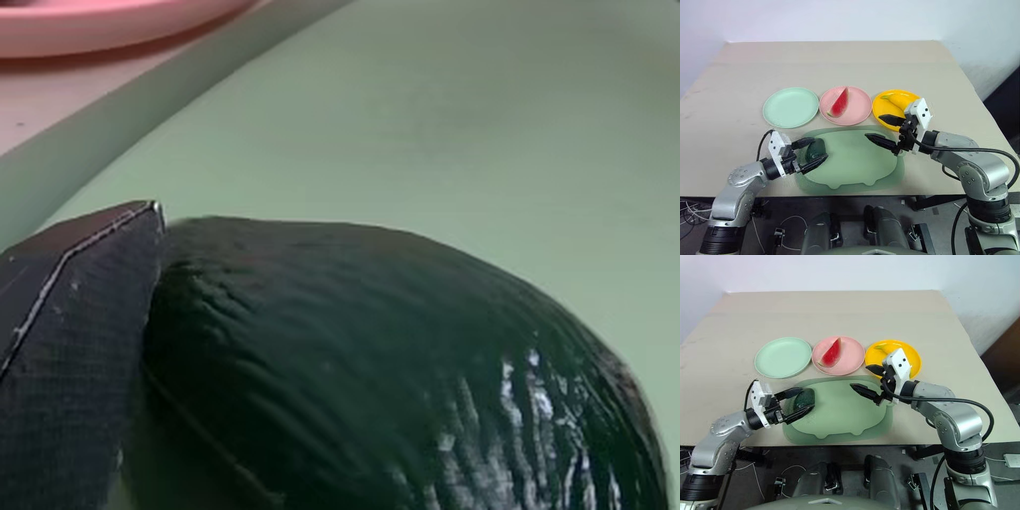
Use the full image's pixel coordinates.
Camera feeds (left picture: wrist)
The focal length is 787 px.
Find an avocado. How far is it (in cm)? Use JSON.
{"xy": [401, 441], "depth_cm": 7.2}
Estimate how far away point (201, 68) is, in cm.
20.7
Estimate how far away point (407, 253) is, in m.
0.10
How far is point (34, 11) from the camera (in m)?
0.18
